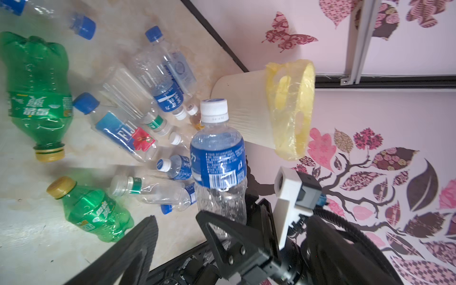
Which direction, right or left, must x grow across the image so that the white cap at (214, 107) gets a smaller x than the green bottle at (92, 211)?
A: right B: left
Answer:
B
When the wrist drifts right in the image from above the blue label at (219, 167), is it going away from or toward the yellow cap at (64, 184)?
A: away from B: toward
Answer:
A
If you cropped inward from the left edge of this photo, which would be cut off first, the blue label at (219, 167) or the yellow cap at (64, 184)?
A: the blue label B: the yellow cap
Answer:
B
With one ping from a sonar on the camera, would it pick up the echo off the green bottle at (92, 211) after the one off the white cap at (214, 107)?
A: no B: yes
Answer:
B
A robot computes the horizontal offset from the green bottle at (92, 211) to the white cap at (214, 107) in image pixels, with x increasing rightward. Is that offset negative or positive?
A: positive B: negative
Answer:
A
